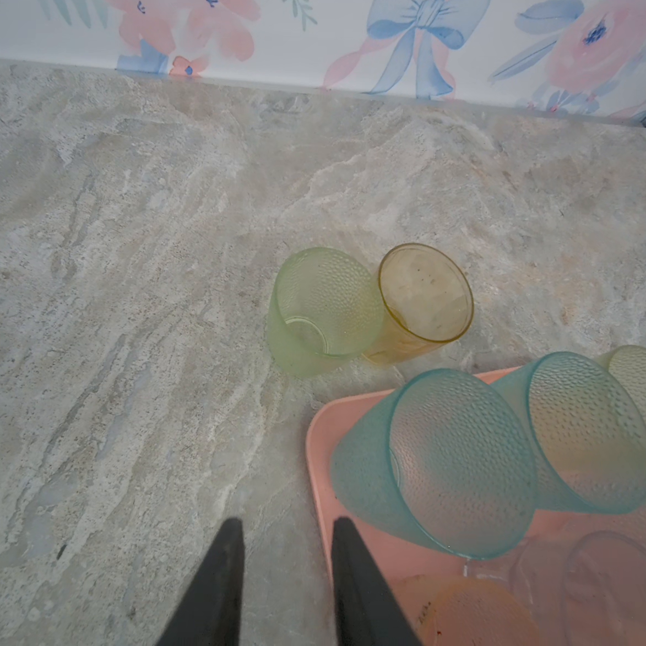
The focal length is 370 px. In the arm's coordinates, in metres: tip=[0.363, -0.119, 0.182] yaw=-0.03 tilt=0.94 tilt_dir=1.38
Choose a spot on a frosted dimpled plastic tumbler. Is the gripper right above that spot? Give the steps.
Frosted dimpled plastic tumbler: at (434, 465)
Where the gripper would land: (232, 526)
Offset right in the picture ≈ 0.081 m
Offset up in the picture ≈ 0.023 m
Picture right, in the arm's axes = (cos(yaw), sin(yaw)) = (cos(-0.03), sin(-0.03)) = (1.000, -0.030)
Picture up, in the arm's axes = (-sin(yaw), cos(yaw)) = (0.030, 1.000)
Move = offset right × picture right + offset up × picture up = 0.081 × (1.000, -0.030) + 0.023 × (0.030, 1.000) = (0.082, 0.021) m
Target = tip + move = (0.363, -0.119) + (0.082, 0.021) = (0.445, -0.098) m
Distance to move = √(0.082² + 0.021²) = 0.085 m
Lined up (within 0.02 m)? 0.085 ≥ 0.02, so no
